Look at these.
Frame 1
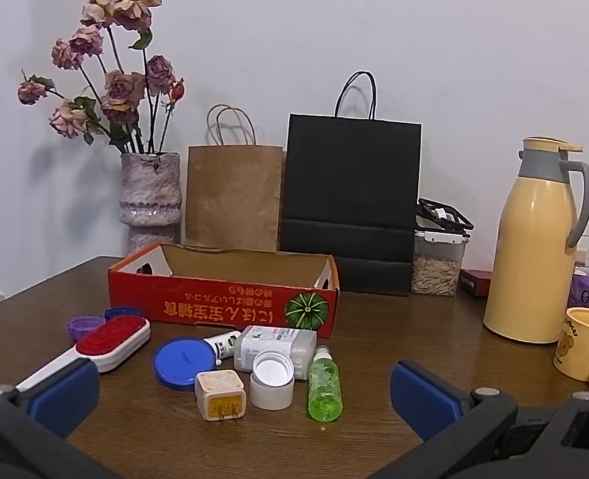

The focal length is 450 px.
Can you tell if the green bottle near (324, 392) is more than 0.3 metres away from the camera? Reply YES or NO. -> YES
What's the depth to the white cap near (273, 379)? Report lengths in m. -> I'd estimate 0.418 metres.
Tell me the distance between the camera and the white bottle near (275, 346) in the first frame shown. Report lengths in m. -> Around 0.471 metres.
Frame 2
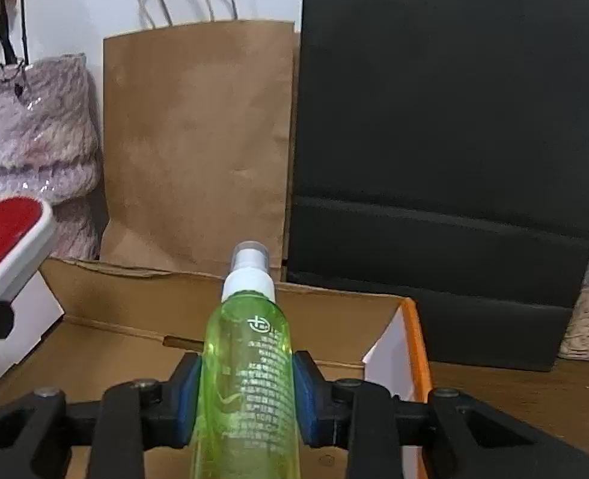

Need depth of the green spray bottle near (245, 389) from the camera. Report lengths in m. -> That's 0.114 metres.
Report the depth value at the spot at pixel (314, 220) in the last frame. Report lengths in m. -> Its depth is about 0.344 metres.
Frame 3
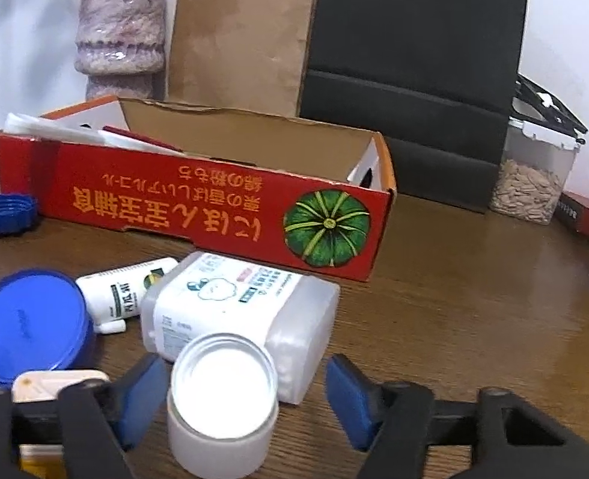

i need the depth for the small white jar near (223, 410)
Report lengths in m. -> 0.136 metres from the camera.
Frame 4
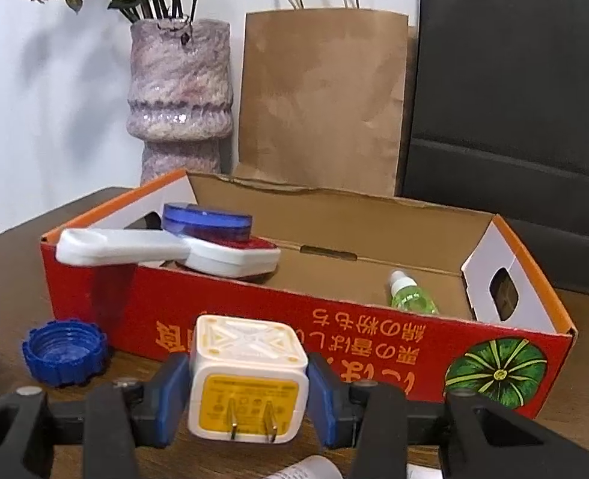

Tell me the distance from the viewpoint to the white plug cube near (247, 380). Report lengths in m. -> Close to 0.127 metres.
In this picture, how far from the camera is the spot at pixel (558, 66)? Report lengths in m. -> Roughly 0.372 metres from the viewpoint.
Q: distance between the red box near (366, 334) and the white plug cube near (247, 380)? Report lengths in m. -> Estimated: 0.110 metres.
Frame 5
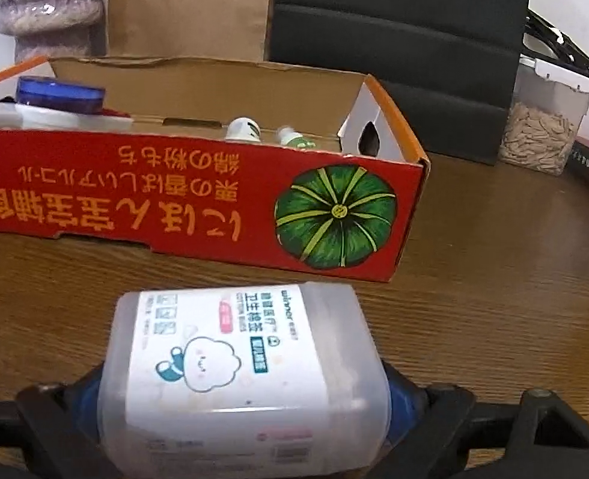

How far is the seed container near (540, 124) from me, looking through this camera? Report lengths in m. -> Estimated at 0.429 metres.
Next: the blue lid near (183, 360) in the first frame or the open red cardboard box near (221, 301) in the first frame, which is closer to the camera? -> Closer: the blue lid
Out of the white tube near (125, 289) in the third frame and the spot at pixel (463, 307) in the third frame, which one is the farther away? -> That's the spot at pixel (463, 307) in the third frame.
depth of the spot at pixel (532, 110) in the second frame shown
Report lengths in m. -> It's 0.282 metres away.
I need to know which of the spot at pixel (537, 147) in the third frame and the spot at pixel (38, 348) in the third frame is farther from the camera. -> The spot at pixel (537, 147) in the third frame sits farther back.
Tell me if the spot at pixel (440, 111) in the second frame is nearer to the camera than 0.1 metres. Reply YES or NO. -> NO
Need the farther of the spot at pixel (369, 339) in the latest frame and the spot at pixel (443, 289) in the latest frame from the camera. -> The spot at pixel (443, 289) in the latest frame sits farther back.
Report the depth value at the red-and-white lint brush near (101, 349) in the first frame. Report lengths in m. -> It's roughly 0.445 metres from the lens.
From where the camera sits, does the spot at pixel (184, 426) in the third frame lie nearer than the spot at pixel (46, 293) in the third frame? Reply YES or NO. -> YES
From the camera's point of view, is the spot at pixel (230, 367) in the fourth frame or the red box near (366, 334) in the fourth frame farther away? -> The red box near (366, 334) in the fourth frame sits farther back.
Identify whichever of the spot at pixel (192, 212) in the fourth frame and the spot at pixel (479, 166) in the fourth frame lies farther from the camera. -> The farther one is the spot at pixel (479, 166) in the fourth frame.
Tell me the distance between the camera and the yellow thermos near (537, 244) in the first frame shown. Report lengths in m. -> Its depth is about 0.596 metres.
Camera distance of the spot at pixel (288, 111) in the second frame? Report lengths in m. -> Around 0.366 metres.
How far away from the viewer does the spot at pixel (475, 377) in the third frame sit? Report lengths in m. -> Maybe 0.242 metres.
